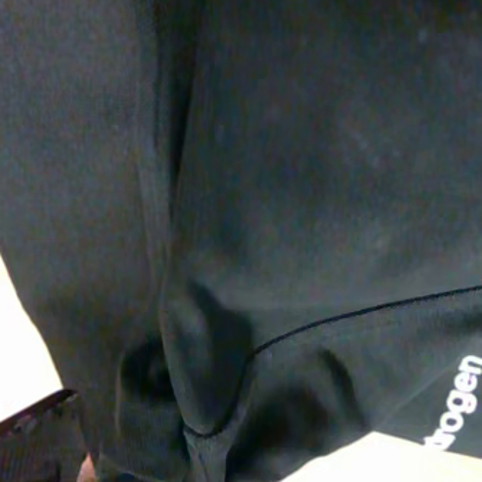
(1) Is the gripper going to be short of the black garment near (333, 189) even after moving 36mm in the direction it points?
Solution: Yep.
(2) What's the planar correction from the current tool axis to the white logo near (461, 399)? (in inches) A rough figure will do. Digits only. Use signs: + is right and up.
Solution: (2, -2)
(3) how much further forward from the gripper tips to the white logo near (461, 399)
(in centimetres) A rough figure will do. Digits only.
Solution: 6
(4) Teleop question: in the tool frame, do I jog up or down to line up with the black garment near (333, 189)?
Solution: up
